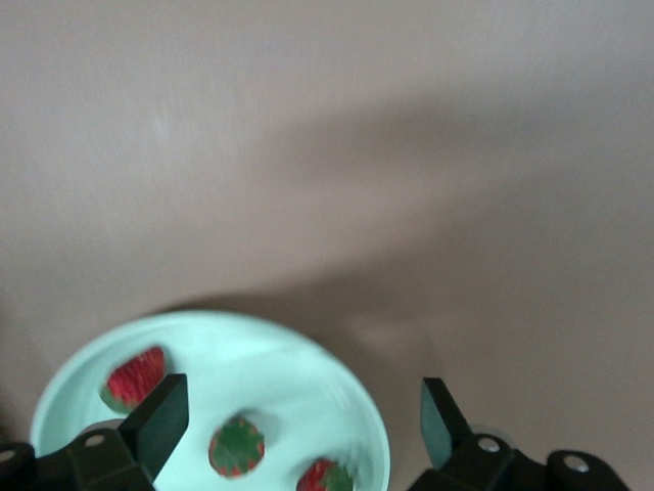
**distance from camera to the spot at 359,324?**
232 mm

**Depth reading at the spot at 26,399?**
241 mm

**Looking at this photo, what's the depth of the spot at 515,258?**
223 mm

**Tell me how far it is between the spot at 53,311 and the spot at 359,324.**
176 mm

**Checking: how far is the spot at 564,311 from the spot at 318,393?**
154 mm

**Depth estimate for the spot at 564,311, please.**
233 mm

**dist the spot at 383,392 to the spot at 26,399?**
220 mm

